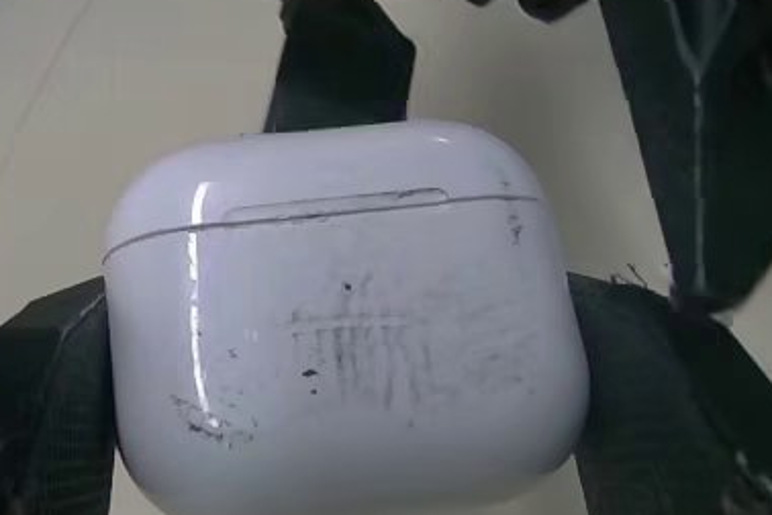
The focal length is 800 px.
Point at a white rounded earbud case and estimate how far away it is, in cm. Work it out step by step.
Location: (346, 334)
Opposite edges: (114, 353), (567, 292)
Size in the image = √((567 - 114)² + (353 - 292)²) = 457 px
Real size ≈ 4.9 cm
Depth = focal length · real size / size in the image = 800 · 4.9 / 457 = 8.6 cm
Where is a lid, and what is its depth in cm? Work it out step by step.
Location: (409, 164)
Opposite edges: (122, 200), (515, 153)
Size in the image = √((515 - 122)² + (200 - 153)²) = 396 px
Real size ≈ 4.6 cm
Depth = focal length · real size / size in the image = 800 · 4.6 / 396 = 9.3 cm
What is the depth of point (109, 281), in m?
0.092
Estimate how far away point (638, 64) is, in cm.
7.2
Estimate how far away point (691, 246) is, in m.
0.066
